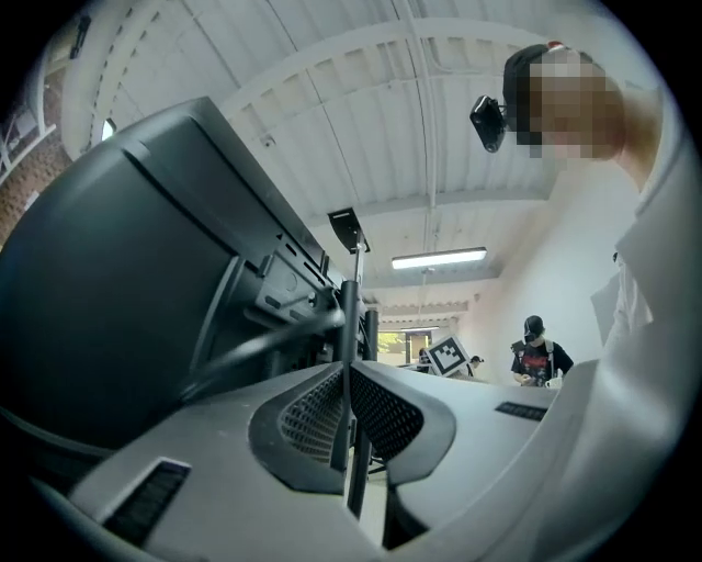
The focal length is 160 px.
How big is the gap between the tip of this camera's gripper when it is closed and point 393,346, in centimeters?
505.2

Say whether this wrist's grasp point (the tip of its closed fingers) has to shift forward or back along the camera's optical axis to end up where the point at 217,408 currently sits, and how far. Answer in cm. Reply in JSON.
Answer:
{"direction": "back", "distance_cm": 6.4}

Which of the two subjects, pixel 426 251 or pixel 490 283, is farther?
pixel 490 283

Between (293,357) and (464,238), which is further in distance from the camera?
(464,238)

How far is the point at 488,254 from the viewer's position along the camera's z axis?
2329 mm

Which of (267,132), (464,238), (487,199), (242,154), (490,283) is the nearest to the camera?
(242,154)

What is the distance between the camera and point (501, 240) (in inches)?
78.97

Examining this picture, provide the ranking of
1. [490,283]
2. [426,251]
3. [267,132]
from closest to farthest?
[267,132], [426,251], [490,283]

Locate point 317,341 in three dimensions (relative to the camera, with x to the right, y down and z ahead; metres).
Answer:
(-0.066, 0.138, 0.329)

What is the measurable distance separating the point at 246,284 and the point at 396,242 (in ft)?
7.759

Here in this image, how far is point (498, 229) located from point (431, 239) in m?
1.017

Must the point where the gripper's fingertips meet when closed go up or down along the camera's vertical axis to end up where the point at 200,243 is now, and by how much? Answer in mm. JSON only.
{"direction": "up", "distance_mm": 101}

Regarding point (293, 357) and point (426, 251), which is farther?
point (426, 251)

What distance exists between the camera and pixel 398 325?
4703mm

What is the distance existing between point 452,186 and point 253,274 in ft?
6.557

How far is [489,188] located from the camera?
54.12 inches

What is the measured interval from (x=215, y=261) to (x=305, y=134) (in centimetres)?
157.8

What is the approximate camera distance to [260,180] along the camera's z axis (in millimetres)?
330

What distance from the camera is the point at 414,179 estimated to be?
1.500 meters

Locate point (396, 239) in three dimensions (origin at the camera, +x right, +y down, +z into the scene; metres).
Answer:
(0.694, -0.530, 2.339)

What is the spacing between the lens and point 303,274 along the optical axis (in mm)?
285

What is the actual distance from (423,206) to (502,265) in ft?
7.596

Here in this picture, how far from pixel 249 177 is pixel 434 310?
4976 mm

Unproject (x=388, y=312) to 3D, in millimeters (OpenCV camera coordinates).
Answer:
(1128, 1029, 4556)

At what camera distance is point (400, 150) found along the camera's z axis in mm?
1256

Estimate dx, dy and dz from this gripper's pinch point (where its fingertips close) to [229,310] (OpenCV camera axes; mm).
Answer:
(-195, 0, 115)

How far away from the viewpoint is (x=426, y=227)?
205.4cm
